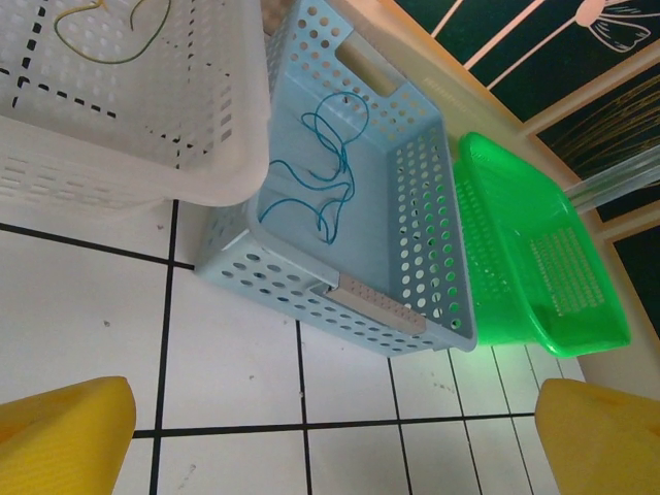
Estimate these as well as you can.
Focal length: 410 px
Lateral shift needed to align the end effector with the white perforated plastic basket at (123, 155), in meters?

0.076 to the left

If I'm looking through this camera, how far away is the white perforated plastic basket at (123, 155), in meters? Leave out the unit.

0.147

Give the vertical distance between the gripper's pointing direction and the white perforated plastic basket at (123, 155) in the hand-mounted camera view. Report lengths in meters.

0.038 up

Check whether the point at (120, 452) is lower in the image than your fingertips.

yes

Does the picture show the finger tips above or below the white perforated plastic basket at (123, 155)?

below

